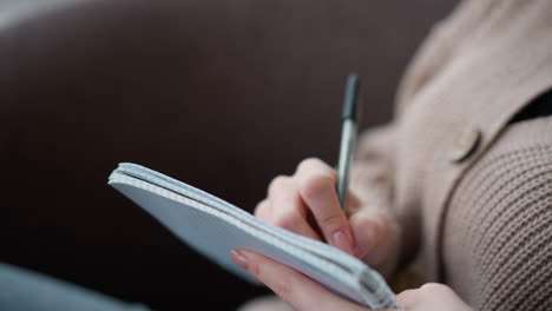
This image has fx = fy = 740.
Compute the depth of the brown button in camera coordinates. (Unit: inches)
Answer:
About 21.4 inches
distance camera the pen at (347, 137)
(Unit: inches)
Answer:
About 20.5 inches
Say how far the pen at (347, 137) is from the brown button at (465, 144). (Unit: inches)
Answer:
About 3.6 inches
